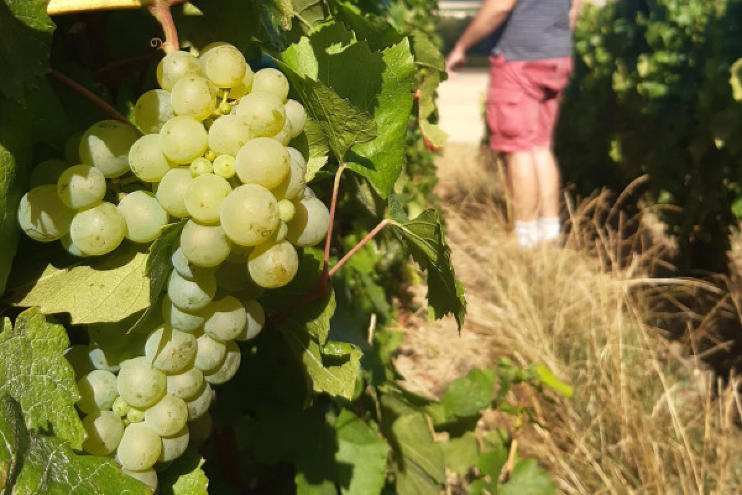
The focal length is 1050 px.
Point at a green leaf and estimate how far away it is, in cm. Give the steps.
Pixel: (89, 288)
Edges: (10, 300), (148, 279)
Apparent span = √((148 - 10)² + (300 - 279)²) = 140 px
Physical span ≈ 3.7 cm
Depth = focal length · physical span / apparent span = 1050 · 3.7 / 140 = 27.8 cm
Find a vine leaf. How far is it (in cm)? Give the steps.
Pixel: (430, 260)
Edges: (393, 194), (460, 330)
Apparent span = √((460 - 393)² + (330 - 194)²) = 152 px
Physical span ≈ 4.5 cm
Depth = focal length · physical span / apparent span = 1050 · 4.5 / 152 = 31.1 cm
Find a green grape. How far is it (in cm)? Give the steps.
Pixel: (251, 211)
Edges: (240, 245), (259, 185)
Apparent span = √((259 - 240)² + (245 - 185)²) = 63 px
Physical span ≈ 1.5 cm
Depth = focal length · physical span / apparent span = 1050 · 1.5 / 63 = 25.0 cm
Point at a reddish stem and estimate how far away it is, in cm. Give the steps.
Pixel: (89, 96)
Edges: (51, 70), (130, 124)
Apparent span = √((130 - 51)² + (124 - 70)²) = 96 px
Physical span ≈ 2.5 cm
Depth = focal length · physical span / apparent span = 1050 · 2.5 / 96 = 27.3 cm
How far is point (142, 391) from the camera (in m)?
0.275
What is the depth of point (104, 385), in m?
0.280
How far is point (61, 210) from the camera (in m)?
0.273
